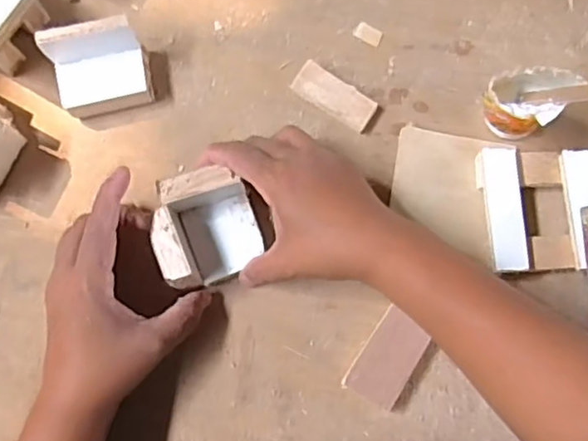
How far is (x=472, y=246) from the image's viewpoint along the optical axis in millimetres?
435

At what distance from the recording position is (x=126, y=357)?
385mm

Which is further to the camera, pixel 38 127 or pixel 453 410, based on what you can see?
pixel 38 127

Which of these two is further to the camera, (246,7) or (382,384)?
(246,7)

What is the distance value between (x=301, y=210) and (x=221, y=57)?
0.553ft

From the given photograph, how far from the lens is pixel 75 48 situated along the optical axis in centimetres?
45.0

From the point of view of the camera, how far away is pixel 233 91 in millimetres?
478

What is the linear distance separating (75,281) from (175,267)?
0.060 metres

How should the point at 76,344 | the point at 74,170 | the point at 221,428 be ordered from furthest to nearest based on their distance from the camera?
the point at 74,170, the point at 221,428, the point at 76,344

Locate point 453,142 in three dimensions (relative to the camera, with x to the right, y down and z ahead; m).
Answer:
(0.122, -0.059, 0.453)

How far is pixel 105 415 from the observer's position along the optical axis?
0.387 metres

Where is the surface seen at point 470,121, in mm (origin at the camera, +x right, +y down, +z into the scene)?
(138, -76, 461)

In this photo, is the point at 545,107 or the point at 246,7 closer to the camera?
the point at 545,107

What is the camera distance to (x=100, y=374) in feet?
1.248

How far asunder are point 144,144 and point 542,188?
0.303 m

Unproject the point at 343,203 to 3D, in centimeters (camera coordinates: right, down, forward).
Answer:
(3.2, -1.0, 37.2)

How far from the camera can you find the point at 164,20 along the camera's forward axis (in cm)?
49.1

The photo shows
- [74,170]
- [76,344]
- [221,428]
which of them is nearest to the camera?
[76,344]

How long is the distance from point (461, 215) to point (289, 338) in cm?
15.6

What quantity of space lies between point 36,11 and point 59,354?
255 mm

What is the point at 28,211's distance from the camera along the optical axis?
46.3 centimetres

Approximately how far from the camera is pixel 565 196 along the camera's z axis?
17.08 inches

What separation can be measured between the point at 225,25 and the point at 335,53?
8.8 cm
